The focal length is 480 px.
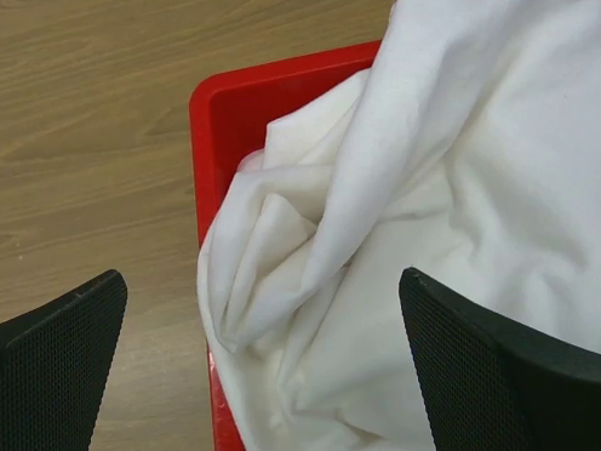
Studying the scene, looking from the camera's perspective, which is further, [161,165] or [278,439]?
[161,165]

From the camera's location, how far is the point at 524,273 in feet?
0.64

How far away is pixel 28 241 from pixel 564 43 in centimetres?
37.3

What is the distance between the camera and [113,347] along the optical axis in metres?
0.14

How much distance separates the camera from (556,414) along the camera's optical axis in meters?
0.07

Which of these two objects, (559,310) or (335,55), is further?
(335,55)

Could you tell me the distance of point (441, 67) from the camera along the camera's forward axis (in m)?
0.18

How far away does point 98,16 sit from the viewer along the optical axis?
0.42 m

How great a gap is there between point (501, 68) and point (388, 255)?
3.67 inches

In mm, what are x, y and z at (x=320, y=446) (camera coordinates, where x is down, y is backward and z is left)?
(93, -201, -8)

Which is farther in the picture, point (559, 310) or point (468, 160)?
point (468, 160)

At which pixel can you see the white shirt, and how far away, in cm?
[458, 167], 21.8 cm

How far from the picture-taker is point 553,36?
0.657 ft

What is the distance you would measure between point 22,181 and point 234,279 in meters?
0.28

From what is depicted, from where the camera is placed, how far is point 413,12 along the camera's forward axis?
0.18 meters

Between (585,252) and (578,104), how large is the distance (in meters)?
0.06

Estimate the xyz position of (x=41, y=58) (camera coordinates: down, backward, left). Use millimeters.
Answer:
(-150, -413, 233)

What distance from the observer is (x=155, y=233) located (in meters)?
0.35
